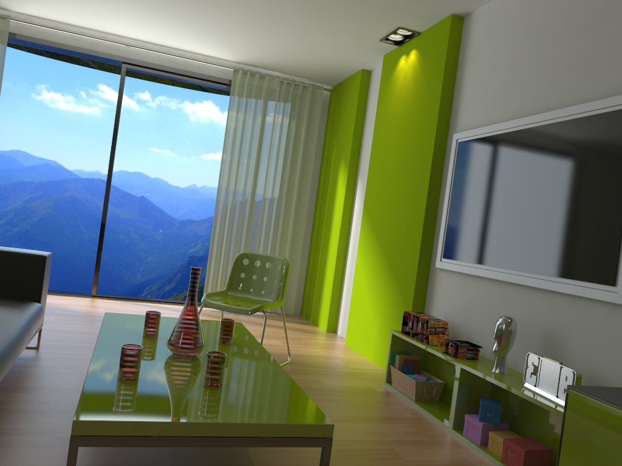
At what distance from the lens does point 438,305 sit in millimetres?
3683

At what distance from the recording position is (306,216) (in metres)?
6.16

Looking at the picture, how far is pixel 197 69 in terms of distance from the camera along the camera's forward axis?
5716mm

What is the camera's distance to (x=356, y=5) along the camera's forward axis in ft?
12.7

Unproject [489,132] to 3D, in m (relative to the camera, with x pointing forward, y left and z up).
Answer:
(3.34, -1.11, 0.62)

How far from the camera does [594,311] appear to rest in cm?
246

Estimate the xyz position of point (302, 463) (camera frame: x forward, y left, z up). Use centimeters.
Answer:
(227, 3, -97)

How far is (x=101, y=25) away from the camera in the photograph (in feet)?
16.7

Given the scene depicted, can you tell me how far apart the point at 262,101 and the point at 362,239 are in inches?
80.9

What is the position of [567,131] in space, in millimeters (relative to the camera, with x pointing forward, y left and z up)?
(2717, -1294, 513)

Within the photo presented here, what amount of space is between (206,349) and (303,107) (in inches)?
155

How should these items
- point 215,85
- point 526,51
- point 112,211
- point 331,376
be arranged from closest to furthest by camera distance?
point 526,51, point 331,376, point 215,85, point 112,211

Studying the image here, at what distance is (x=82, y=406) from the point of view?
5.44ft

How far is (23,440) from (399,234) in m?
2.82

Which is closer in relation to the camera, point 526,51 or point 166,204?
point 526,51

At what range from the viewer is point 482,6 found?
3.64 m

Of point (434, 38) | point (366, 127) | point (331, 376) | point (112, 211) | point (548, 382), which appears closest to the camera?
point (548, 382)

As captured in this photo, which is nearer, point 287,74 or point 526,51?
point 526,51

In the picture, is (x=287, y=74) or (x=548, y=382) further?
(x=287, y=74)

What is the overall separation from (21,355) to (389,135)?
314 centimetres

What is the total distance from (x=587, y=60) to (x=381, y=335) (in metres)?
2.40

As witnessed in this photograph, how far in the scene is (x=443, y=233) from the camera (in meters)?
3.69

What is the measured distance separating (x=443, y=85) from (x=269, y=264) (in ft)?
9.41
